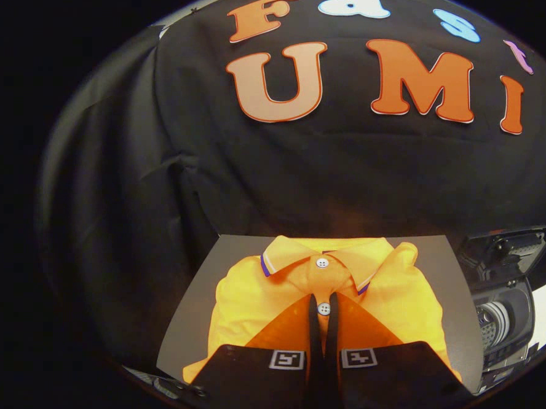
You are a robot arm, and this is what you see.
The grey mat at (x=195, y=306): less than 64 cm from camera? Yes or no? Answer: yes
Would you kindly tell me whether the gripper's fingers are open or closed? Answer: The gripper looks nearly closed, with its finger tips close together.
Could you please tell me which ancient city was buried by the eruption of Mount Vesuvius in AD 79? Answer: The Roman city of Pompeii was buried by that eruption.
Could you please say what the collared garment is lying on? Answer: The collared garment is lying on a grey mat.
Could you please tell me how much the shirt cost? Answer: Can't tell from the photo.
